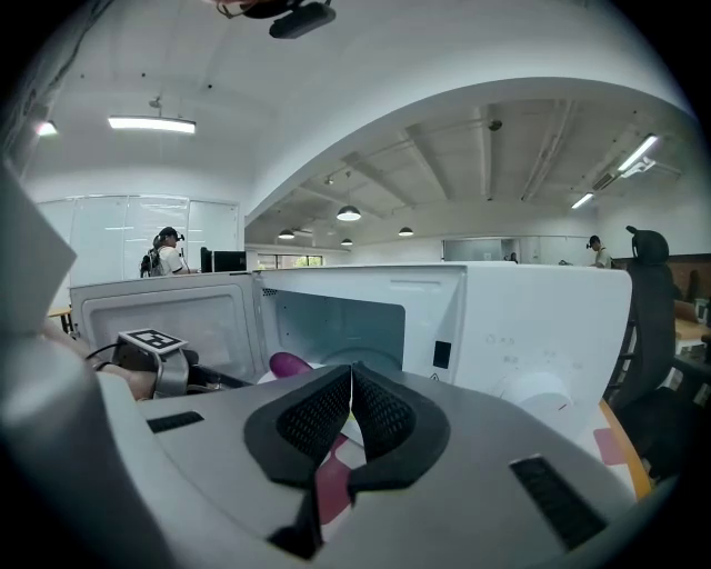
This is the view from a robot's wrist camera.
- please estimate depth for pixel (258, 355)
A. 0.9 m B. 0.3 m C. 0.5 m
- B
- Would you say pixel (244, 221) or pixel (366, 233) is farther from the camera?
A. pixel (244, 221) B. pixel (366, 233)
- B
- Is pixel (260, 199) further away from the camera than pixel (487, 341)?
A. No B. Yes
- B
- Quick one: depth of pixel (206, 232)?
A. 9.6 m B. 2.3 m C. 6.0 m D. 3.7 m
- B
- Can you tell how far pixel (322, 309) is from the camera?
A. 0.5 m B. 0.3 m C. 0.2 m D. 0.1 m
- A
